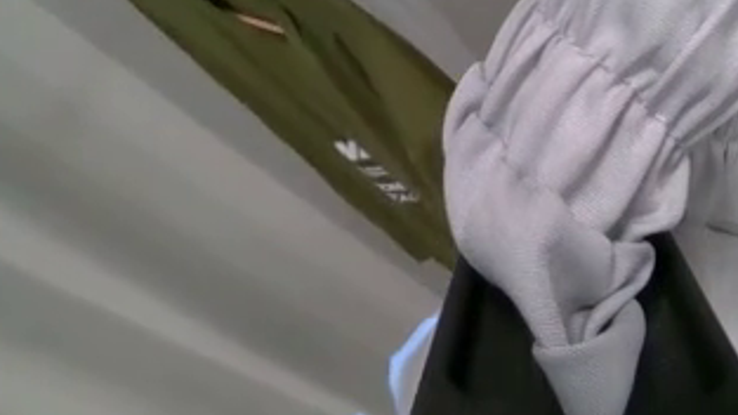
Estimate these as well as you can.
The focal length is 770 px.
### How far into the scene is the point at <187, 201>, counting from the camera? Round it.
Approx. 47 inches

### Need the camera-distance difference: the point at <178, 404> minus the point at <34, 234>. Round it.
Approx. 8 inches

### Check whether the distance from the camera to the point at <36, 161> exceeds 20 inches. Yes or no?
Yes

### Say whether the point at <215, 168> is located less than 61 inches from the camera that shot this. Yes or no?
Yes

### What's the distance from my viewpoint to the point at <10, 234>? Round it.
Approx. 42 inches

### Does the point at <1, 267> sit beyond the 100 inches mark from the camera? Yes or no?
No

